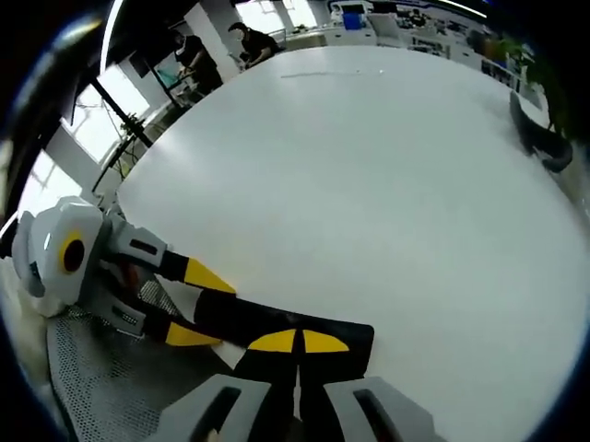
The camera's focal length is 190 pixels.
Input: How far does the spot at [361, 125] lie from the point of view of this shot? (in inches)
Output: ~8.8 inches
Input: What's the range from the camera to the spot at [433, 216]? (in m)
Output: ~0.144 meters
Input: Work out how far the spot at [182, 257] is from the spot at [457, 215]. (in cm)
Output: ~24.8 centimeters
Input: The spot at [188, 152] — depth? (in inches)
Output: ~13.7 inches
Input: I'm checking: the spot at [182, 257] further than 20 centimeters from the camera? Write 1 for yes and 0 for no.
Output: 0
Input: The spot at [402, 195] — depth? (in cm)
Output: ~16.2 centimeters
